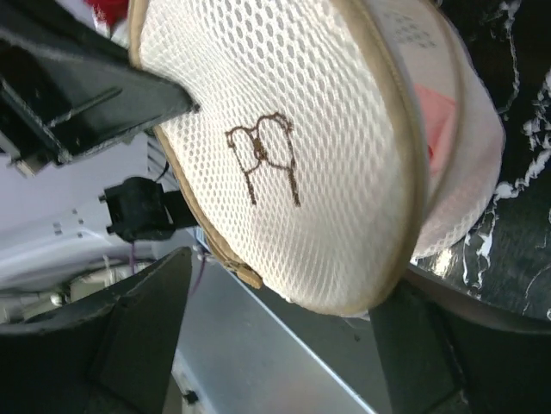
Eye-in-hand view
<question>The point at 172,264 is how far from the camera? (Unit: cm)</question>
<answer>12.2</answer>
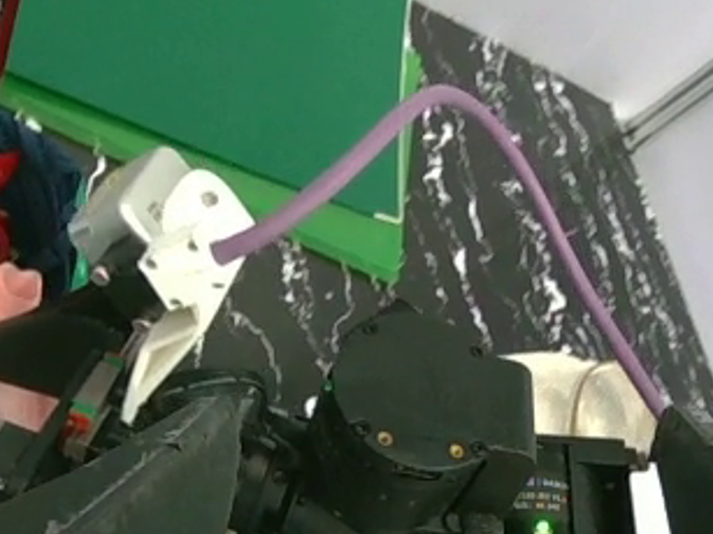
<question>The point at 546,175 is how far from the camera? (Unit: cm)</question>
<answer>98.5</answer>
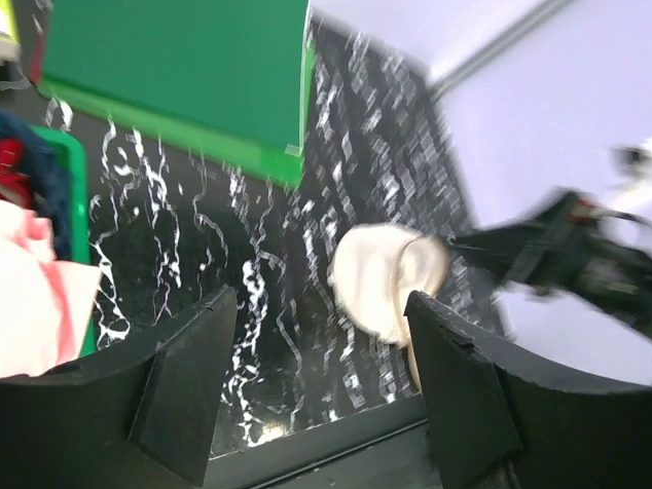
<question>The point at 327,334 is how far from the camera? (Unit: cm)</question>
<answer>52.1</answer>
